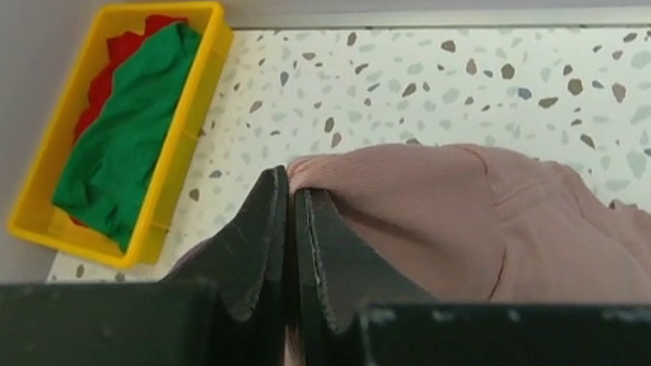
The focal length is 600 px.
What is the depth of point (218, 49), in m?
0.828
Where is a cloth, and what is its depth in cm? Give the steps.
Location: (100, 188)
Endpoints: (88, 226), (157, 32)
Apparent size = √((157 - 88)² + (226 - 32)²) = 206 px
Actual size ≈ 28.1 cm
Distance = focal length · actual size / apparent size = 600 · 28.1 / 206 = 81.8 cm
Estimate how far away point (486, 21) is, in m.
0.689
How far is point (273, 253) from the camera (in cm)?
9.0
